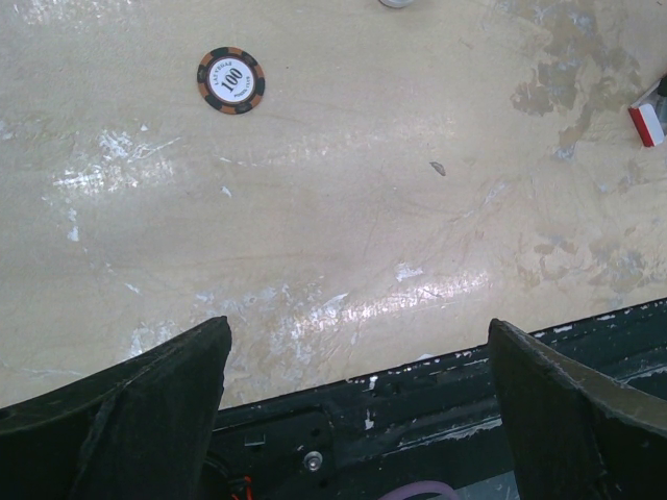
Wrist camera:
Can you tell how far point 35,355 is from the camera? Reply in plain English.
=> The depth is 28.3 centimetres.
Estimate the distance that separates point 463,161 and point 163,219. Reply in plain English.
=> I get 20.8 centimetres.
For this image, determine the depth of point 342,178. Reply in plain English.
=> It's 30.6 centimetres away.
Depth of point 640,116 from the viewer? Reply in plain English.
=> Depth: 33.8 centimetres.
What's the camera depth reading for point 106,135? Reply in plain English.
=> I'd estimate 27.7 centimetres.
What distance is point 602,307 from the camera at? Reply in plain English.
=> Point 602,307 sits about 36.4 centimetres away.
Checking: how far is point 163,219 from my camera right now? Reply in plain English.
=> Looks like 28.8 centimetres.
